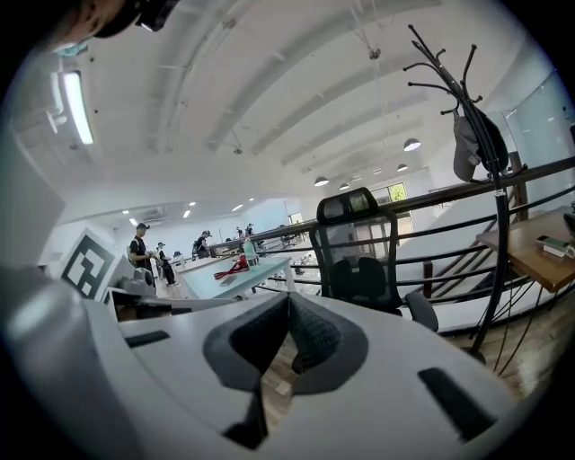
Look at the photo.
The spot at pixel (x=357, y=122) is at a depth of 3.07 meters.
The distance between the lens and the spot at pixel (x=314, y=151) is 4.33 meters.
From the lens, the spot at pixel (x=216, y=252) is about 3.04 meters away.
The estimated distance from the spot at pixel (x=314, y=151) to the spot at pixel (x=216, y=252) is 4.42 meters.
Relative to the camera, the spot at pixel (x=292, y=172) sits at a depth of 5.36 meters.
